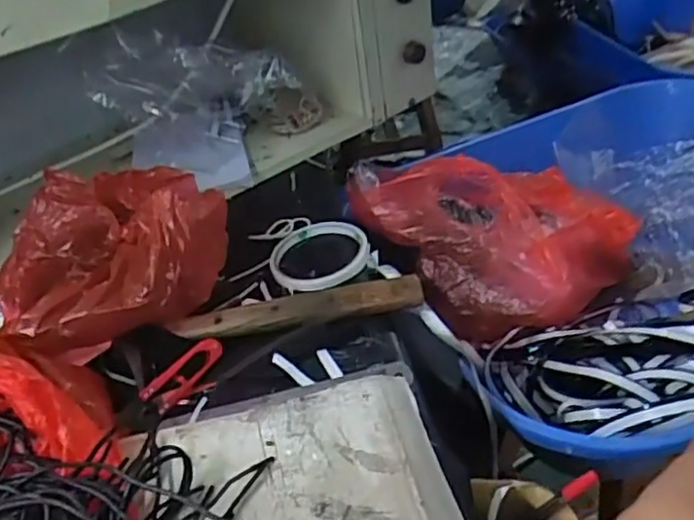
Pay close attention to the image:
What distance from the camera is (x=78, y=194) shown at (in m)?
0.577

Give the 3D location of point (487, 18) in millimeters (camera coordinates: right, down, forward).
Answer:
(530, -916, 2510)

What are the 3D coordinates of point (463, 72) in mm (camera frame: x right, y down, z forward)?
(420, -675, 2384)

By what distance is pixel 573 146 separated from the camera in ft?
3.096

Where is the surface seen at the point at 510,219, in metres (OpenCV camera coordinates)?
(0.167, -0.041, 0.682)

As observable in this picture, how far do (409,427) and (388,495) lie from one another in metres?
0.051

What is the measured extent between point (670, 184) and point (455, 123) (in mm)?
1351

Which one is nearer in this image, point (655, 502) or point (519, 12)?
point (655, 502)

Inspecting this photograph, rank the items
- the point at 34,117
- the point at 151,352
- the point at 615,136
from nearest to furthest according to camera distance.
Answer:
the point at 151,352 → the point at 34,117 → the point at 615,136

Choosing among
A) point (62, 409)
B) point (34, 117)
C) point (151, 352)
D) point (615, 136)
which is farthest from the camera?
point (615, 136)

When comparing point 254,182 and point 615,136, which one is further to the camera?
point 615,136

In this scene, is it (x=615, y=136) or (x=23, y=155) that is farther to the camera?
(x=615, y=136)

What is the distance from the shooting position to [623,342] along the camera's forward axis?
62.2 centimetres

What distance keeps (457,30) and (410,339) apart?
229.0 centimetres

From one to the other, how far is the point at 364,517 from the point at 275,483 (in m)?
0.055

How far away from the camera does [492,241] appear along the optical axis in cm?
67.5

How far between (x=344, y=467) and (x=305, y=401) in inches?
2.27

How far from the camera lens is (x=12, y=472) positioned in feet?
1.181

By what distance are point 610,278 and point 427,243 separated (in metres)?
0.225

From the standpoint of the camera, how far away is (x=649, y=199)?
0.803 metres

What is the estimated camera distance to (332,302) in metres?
0.496

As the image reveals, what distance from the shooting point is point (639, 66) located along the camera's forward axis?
72.58 inches

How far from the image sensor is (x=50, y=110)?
0.744 meters
